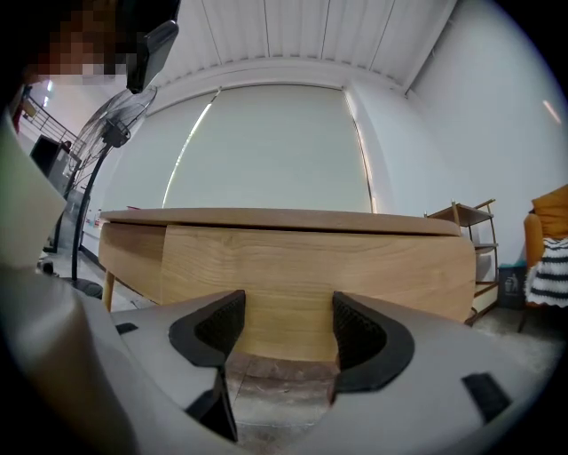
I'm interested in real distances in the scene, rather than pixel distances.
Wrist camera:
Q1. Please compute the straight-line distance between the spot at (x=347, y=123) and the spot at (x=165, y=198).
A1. 1.925 m

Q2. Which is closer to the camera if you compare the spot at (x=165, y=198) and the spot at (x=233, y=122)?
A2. The spot at (x=165, y=198)

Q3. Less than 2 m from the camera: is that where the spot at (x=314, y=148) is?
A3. Yes

